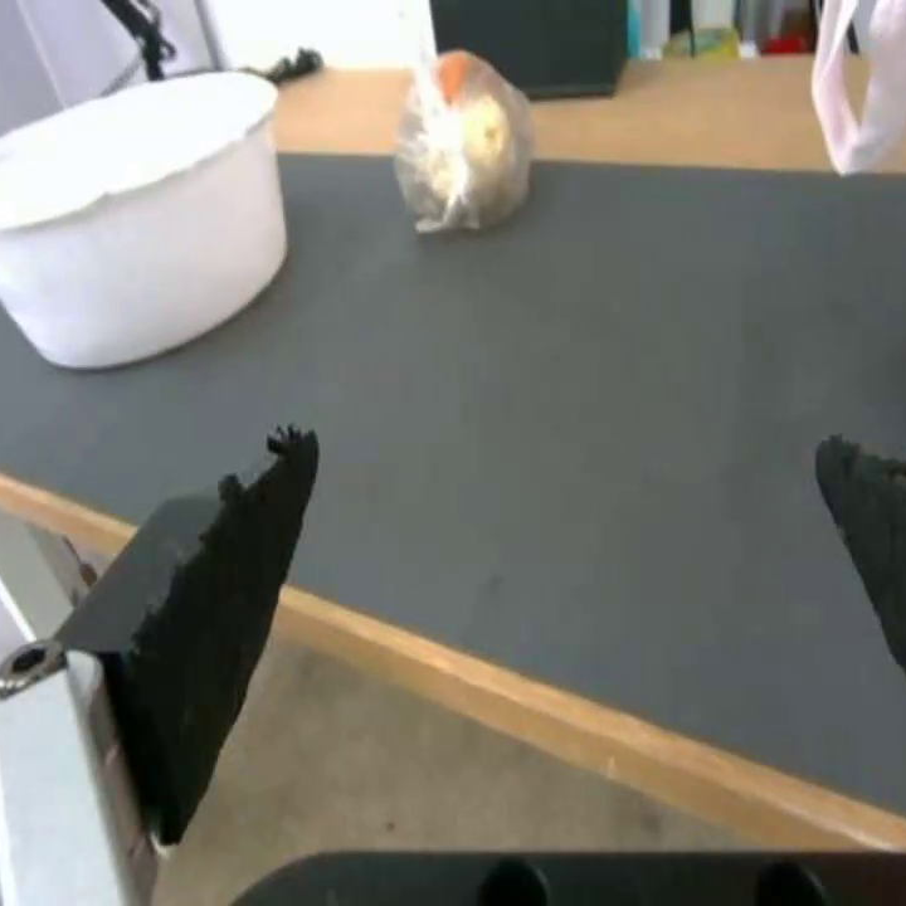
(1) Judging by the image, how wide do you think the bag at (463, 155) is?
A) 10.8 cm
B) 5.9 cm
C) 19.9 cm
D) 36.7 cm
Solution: A)
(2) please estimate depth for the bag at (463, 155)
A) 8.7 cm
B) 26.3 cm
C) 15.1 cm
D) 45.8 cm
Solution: D)
